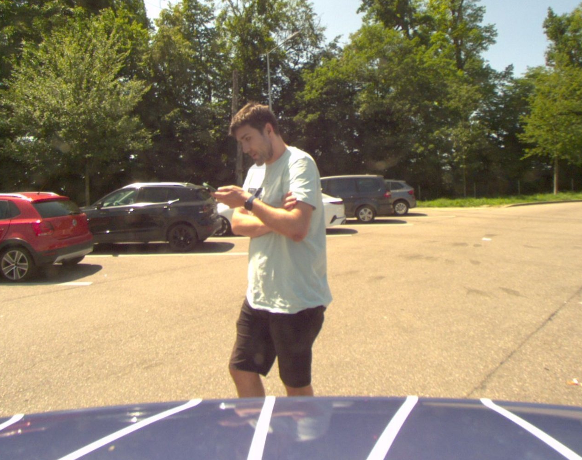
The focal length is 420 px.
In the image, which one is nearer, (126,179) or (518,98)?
(126,179)

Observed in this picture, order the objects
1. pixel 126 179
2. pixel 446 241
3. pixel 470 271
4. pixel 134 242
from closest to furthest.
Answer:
pixel 470 271
pixel 134 242
pixel 446 241
pixel 126 179

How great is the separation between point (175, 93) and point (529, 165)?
30.7 m

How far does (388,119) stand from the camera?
91.1ft

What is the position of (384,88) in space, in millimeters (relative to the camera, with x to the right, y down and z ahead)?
(6580, -9999, 29151)

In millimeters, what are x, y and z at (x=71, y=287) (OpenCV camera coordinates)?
(-3698, 944, 7025)

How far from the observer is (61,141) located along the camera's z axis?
51.6 ft

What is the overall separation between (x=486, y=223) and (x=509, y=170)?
2255 centimetres

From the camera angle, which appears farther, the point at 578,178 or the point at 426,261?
the point at 578,178

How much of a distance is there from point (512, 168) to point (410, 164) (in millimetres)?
12063

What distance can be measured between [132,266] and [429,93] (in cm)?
2482

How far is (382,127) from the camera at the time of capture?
28322 mm

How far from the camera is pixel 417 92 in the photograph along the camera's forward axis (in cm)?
2909

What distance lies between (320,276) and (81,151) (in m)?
16.7

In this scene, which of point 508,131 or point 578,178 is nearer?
point 508,131

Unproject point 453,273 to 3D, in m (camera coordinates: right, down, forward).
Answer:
(2.77, 0.72, 7.50)

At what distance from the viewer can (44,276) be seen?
26.1 feet

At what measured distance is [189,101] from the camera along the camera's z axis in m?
25.7

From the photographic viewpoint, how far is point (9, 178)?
1921 centimetres

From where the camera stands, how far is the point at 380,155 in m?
27.4

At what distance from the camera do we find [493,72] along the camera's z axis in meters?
34.1

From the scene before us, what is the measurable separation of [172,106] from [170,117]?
3154 mm

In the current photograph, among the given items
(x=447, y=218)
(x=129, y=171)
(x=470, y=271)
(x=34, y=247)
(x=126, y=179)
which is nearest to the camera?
(x=34, y=247)
